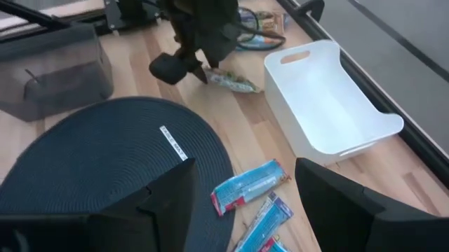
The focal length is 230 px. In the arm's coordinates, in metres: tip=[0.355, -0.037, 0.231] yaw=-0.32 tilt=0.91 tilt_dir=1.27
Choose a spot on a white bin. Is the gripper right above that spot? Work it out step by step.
White bin: pixel (332, 123)
Where the gripper would land: (237, 232)
Gap right in the image ≈ 0.172 m
Gap up in the image ≈ 0.175 m
Image right, in the arm's axes = (cos(yaw), sin(yaw)) = (cos(-0.32), sin(-0.32)) = (0.949, -0.315)
Image up, in the arm's axes = (-sin(yaw), cos(yaw)) = (0.315, 0.949)
Move = gap right * image right + gap up * image up = 0.172 * (0.949, -0.315) + 0.175 * (0.315, 0.949) = (0.218, 0.112) m
Target = tip + move = (0.355, -0.037) + (0.218, 0.112) = (0.573, 0.075) m
Distance to move = sqrt(0.218^2 + 0.112^2) = 0.245 m
Lined up (within 0.02 m)? 0.245 >= 0.02, so no
